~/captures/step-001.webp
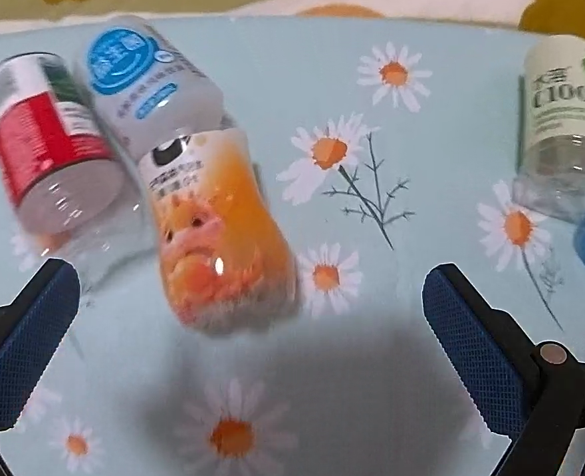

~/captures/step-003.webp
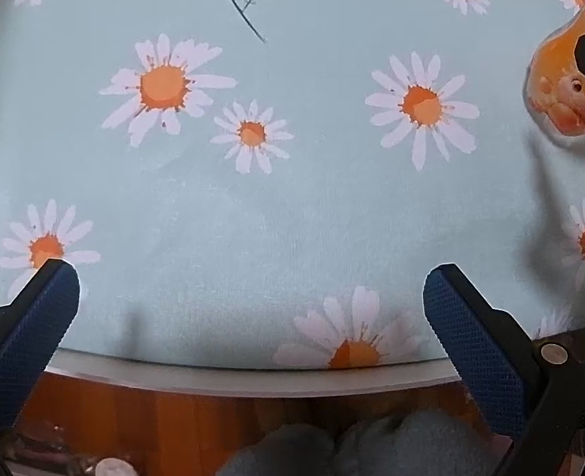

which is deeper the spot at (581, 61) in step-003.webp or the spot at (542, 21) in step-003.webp I'd go with the spot at (542, 21) in step-003.webp.
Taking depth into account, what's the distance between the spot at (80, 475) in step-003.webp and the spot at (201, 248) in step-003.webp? They're about 94.5 cm apart.
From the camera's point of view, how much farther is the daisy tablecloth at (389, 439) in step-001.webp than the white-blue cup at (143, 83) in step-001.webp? Approximately 2.9 cm.
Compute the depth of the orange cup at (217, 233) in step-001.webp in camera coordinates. It's 16.8 cm away.
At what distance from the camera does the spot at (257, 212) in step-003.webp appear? Its depth is about 18.1 cm.
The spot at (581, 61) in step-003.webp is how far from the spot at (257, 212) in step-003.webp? I get 16.3 cm.
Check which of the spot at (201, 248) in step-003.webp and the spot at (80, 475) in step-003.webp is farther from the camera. The farther one is the spot at (80, 475) in step-003.webp.
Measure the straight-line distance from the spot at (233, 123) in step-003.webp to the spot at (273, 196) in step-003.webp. The distance is about 4.1 cm.
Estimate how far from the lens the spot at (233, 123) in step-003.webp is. The spot at (233, 123) in step-003.webp sits about 18.7 cm away.
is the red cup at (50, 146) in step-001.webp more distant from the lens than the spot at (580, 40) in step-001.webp no
